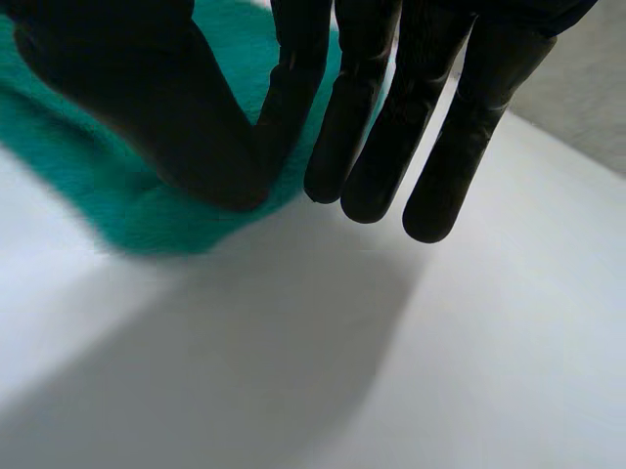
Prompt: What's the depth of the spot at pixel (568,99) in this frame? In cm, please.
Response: around 53.2cm

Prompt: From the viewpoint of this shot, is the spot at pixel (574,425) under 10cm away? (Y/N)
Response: N

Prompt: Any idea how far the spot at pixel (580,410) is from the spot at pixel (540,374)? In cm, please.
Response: around 1.8cm

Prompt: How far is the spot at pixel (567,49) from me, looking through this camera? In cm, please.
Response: around 51.1cm

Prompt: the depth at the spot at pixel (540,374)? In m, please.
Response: around 0.156m

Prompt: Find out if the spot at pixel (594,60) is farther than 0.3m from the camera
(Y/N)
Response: Y

